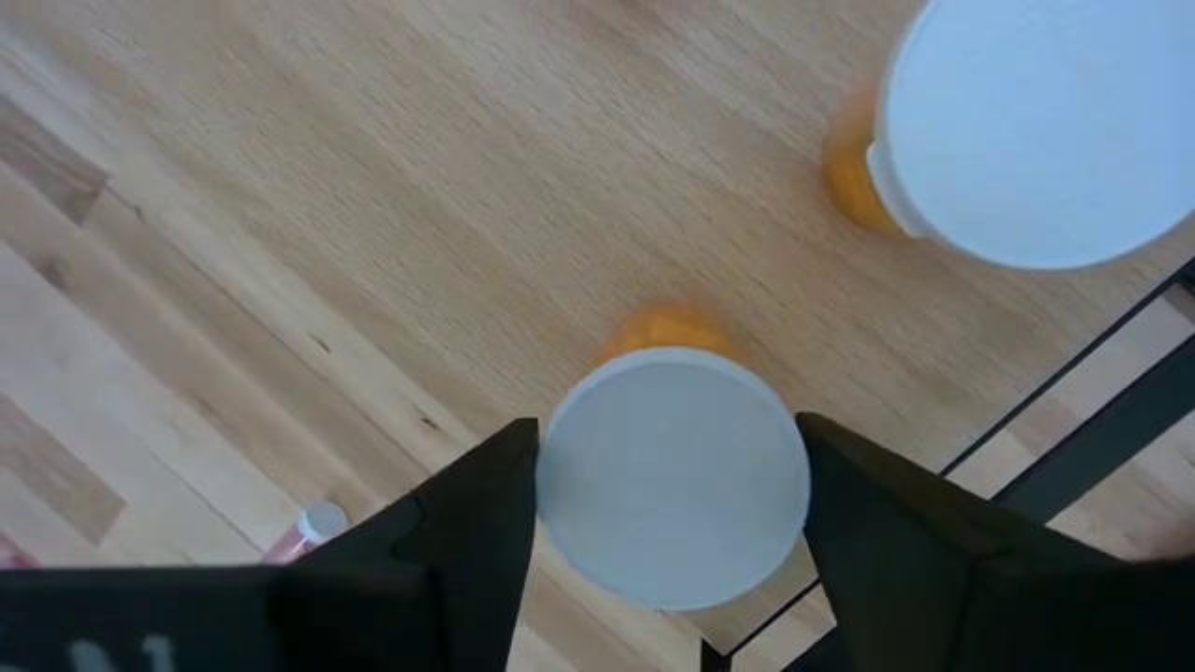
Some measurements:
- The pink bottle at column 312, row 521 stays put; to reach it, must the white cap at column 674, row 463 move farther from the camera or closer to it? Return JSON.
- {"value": "farther"}
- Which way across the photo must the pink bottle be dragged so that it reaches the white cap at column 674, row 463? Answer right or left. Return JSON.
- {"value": "right"}
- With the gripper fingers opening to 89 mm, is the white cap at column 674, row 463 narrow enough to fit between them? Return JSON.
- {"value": true}
